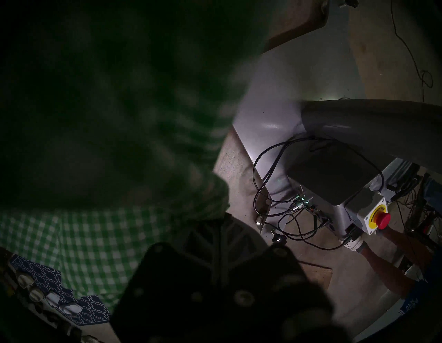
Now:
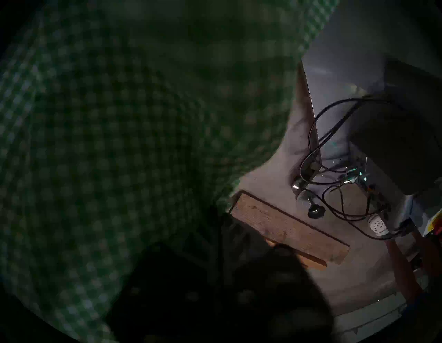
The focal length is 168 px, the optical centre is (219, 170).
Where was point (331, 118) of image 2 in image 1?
[267, 160]
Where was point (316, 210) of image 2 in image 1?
[279, 239]
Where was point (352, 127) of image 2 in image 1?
[286, 164]
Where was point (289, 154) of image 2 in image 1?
[246, 196]
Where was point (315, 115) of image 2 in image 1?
[253, 162]
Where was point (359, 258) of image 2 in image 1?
[346, 278]
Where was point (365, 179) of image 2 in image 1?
[307, 202]
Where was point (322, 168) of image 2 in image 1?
[272, 202]
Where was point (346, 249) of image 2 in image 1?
[329, 272]
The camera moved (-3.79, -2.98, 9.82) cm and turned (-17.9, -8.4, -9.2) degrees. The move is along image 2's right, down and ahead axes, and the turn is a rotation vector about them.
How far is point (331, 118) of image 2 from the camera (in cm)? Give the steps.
Same point in image 1: (267, 160)
Lens distortion: too large to triangulate
Depth by eye: about 42.2 cm
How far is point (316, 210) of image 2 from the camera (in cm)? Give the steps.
Same point in image 1: (279, 239)
Lens distortion: too large to triangulate
Depth by eye: about 54.7 cm
